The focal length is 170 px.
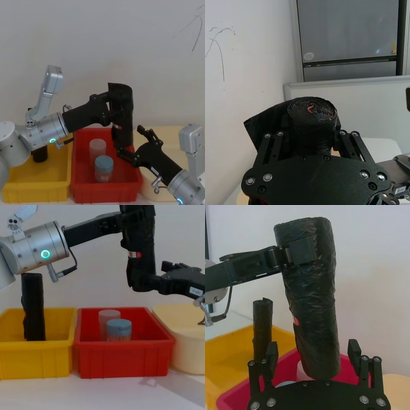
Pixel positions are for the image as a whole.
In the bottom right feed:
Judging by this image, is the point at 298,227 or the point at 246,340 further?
the point at 246,340

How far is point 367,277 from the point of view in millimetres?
397

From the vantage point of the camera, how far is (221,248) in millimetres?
710

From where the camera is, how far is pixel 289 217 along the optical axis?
1.552 ft

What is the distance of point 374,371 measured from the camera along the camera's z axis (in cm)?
13.7

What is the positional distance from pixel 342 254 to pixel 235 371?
0.387m

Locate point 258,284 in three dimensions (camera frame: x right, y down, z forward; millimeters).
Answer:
(-170, -78, 583)

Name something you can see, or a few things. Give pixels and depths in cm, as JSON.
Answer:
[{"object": "bag", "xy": [313, 307], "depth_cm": 15.3}]

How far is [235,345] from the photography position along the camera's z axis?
44.4 cm

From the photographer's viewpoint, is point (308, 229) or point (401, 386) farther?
point (401, 386)

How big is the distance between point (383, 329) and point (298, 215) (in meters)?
0.372

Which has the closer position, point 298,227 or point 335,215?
point 298,227

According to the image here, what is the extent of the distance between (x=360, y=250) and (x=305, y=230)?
0.303m

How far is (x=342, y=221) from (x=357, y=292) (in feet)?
0.584

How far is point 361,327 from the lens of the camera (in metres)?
0.427

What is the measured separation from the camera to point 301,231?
5.23 inches

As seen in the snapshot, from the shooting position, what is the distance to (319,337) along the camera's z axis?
16.3cm

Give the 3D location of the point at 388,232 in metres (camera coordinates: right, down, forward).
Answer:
(0.173, -0.159, 0.355)
